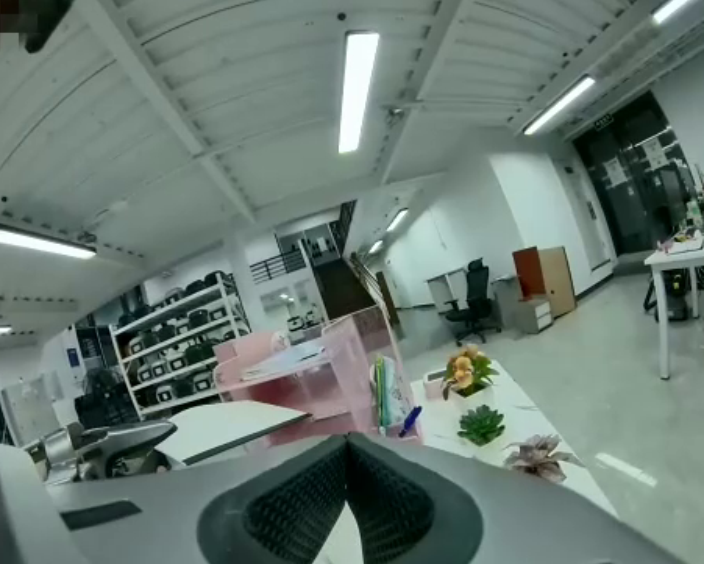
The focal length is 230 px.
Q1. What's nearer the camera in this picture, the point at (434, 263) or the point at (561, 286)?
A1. point at (561, 286)

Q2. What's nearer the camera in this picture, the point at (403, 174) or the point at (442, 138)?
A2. point at (442, 138)

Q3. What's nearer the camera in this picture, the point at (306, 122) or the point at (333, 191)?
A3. point at (306, 122)

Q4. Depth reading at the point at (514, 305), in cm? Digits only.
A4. 278

